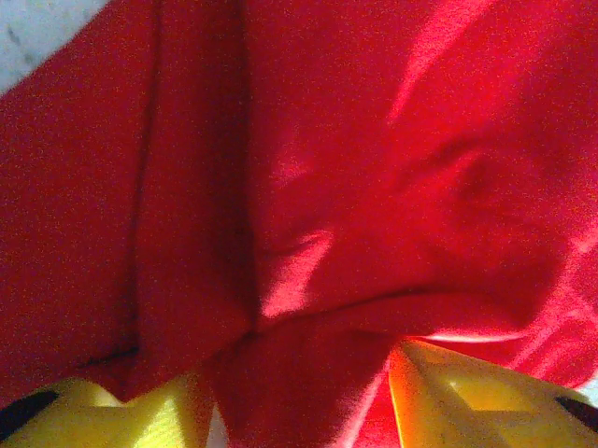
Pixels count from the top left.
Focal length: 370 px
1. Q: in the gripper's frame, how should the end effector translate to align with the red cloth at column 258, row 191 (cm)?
left 1.1 centimetres, up 4.1 centimetres
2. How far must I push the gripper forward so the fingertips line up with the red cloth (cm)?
1.1 centimetres
